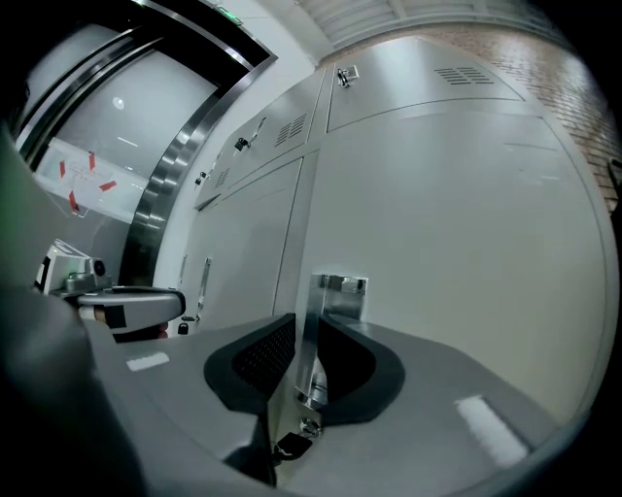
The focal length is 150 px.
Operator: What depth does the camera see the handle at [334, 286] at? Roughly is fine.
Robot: I'd estimate 4 inches.
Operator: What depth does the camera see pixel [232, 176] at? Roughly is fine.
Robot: I'd estimate 13 inches.
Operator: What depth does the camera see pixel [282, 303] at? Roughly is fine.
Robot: I'd estimate 5 inches.
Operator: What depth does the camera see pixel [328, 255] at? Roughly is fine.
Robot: I'd estimate 5 inches.
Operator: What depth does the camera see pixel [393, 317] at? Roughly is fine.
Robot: I'd estimate 3 inches.
